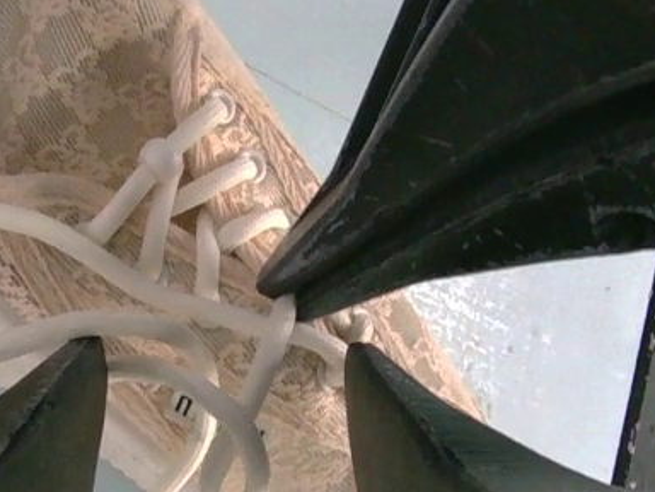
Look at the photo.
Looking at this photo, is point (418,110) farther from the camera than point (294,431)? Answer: no
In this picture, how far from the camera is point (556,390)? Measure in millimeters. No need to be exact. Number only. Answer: 339
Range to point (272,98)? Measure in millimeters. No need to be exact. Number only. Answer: 245
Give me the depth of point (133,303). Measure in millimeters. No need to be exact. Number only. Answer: 155
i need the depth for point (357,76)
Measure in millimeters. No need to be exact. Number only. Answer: 268
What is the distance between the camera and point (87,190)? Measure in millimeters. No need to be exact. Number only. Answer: 152
